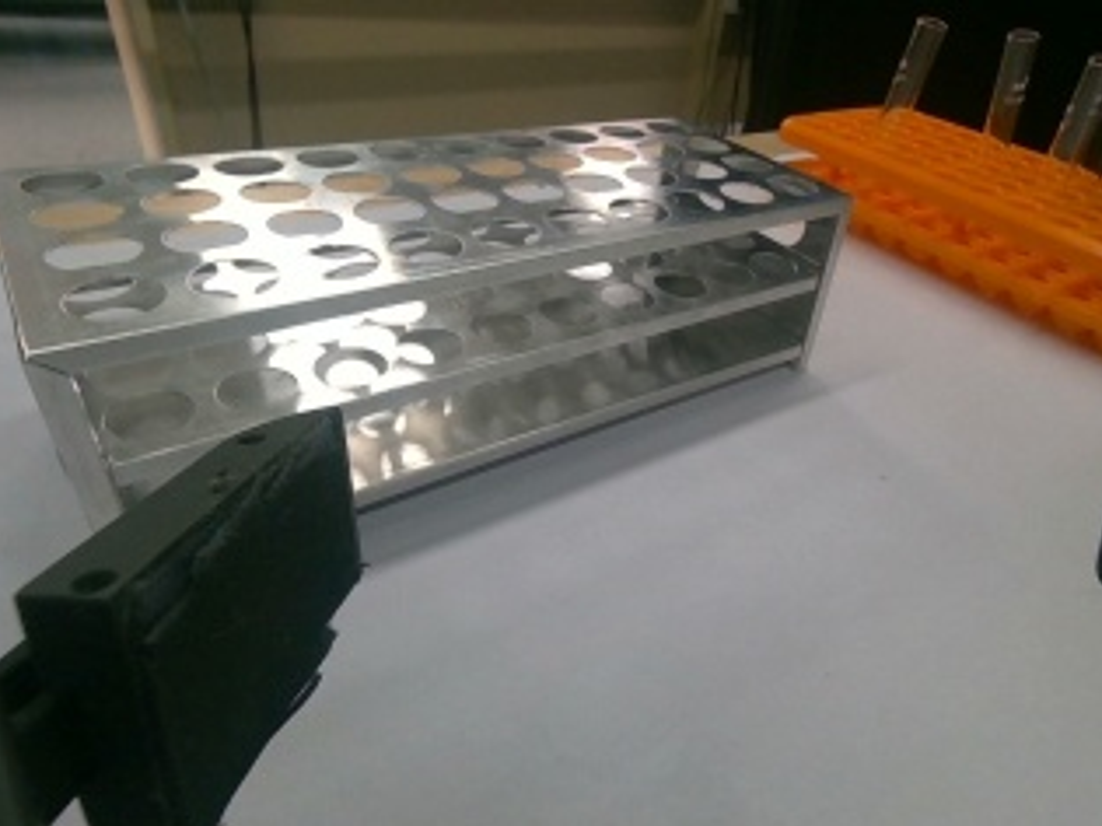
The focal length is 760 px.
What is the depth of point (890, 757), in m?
0.175
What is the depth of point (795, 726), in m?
0.179
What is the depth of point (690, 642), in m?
0.195
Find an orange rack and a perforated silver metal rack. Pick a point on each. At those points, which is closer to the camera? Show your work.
Orange rack: at (1009, 218), depth ≈ 36.5 cm
Perforated silver metal rack: at (187, 278), depth ≈ 17.0 cm
Compare the depths: 17.0 < 36.5
Closer: perforated silver metal rack
